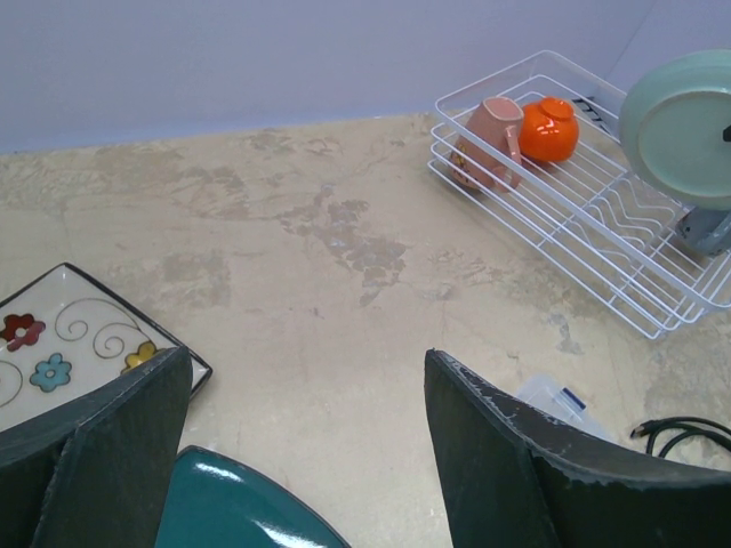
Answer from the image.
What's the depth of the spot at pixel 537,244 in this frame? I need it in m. 0.688 metres
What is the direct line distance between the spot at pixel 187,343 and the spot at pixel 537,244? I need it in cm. 47.1 centimetres
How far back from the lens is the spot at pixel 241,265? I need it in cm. 57.1 centimetres
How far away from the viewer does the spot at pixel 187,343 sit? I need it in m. 0.498 metres
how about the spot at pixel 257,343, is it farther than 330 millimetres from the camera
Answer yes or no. yes
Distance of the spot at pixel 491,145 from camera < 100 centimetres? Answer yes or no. yes
